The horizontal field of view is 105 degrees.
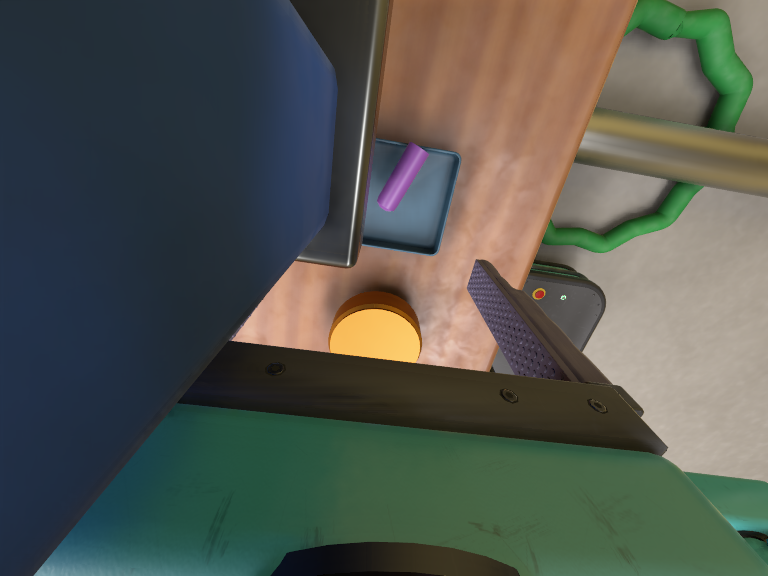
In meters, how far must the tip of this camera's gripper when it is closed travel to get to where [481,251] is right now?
0.265

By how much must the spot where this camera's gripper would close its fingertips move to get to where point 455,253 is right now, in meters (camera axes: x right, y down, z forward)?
(0.106, -0.032, 0.222)

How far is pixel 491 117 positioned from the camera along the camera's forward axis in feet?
1.165

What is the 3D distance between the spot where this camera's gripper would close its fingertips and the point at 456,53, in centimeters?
28.5

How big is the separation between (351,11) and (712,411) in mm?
2668

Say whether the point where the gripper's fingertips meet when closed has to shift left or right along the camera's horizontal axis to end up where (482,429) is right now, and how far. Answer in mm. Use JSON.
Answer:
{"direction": "right", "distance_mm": 23}

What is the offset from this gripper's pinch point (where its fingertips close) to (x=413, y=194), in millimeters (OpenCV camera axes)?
(40, -104, 179)

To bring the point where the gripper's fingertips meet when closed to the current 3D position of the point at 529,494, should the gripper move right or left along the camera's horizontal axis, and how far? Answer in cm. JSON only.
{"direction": "right", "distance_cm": 2.7}

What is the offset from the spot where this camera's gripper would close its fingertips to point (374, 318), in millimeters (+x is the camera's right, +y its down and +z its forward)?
(-12, 60, 189)

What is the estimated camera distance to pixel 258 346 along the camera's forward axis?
7.7 centimetres

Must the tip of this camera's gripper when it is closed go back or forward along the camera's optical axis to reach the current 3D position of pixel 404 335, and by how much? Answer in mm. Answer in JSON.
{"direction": "forward", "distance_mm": 200}

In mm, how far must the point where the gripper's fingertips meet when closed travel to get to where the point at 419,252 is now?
197

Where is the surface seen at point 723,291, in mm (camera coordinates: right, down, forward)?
(1614, 17, 1395)

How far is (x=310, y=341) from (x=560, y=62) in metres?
0.503

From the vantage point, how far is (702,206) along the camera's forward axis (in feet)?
4.030

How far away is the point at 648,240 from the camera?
129.3 cm

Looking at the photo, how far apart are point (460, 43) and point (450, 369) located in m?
0.388

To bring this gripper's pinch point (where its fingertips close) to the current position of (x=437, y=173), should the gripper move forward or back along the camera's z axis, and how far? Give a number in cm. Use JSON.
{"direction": "forward", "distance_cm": 16.8}

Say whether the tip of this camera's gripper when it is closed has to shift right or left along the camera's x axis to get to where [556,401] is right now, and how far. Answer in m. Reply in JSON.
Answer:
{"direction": "right", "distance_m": 0.045}

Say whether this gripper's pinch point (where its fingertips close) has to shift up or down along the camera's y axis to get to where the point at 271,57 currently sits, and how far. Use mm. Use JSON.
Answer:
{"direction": "up", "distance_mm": 20}
